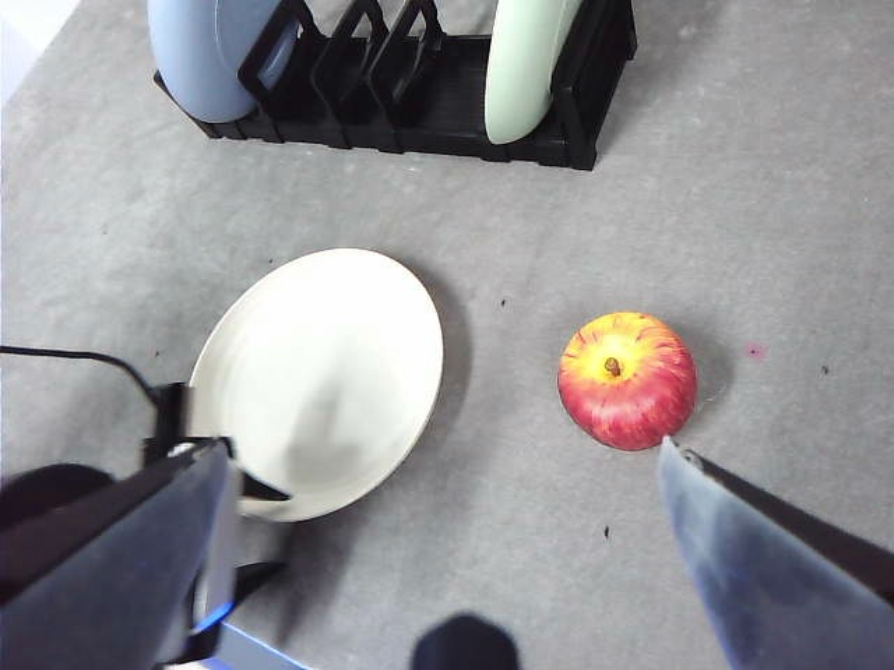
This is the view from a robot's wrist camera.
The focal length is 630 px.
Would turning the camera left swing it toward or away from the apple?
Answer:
Away from
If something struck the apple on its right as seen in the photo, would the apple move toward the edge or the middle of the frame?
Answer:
The middle
